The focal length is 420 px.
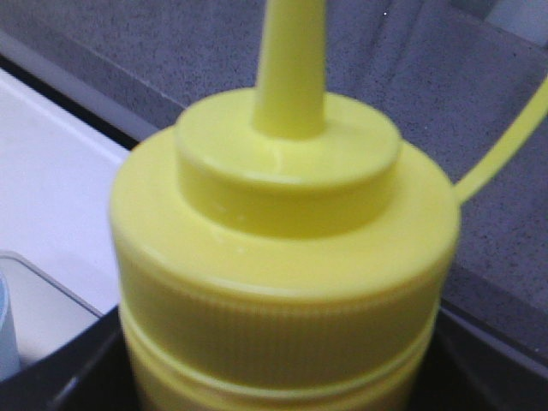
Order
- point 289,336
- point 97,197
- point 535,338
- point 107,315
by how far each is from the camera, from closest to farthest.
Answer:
point 289,336
point 107,315
point 535,338
point 97,197

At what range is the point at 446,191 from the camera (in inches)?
2.85

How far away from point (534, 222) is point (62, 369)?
0.397 meters

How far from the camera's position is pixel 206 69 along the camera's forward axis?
41.3 cm

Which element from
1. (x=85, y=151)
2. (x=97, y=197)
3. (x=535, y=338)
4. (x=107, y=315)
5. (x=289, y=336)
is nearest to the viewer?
(x=289, y=336)

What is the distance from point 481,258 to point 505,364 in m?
0.277

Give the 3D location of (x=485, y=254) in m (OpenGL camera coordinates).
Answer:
(0.162, -0.045, -0.323)

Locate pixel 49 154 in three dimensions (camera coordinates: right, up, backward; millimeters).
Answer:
(-218, 40, -418)

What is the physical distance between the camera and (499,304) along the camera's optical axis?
311 mm

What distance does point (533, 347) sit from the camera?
0.316 metres

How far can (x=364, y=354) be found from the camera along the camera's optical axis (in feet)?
0.203

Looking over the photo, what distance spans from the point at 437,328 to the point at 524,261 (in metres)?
0.300

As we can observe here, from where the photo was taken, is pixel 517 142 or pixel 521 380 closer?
pixel 521 380

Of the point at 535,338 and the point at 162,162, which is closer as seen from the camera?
the point at 162,162

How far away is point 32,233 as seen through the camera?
0.354 m

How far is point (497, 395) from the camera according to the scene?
61mm

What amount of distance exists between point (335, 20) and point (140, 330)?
583 millimetres

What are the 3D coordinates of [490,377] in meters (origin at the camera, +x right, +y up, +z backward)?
(0.034, -0.028, -0.066)

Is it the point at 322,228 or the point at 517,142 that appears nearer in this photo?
the point at 322,228

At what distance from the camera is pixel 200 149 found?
0.063 meters

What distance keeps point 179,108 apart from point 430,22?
0.491 meters

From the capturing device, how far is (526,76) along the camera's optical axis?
61.0cm

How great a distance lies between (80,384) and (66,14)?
44.1 centimetres
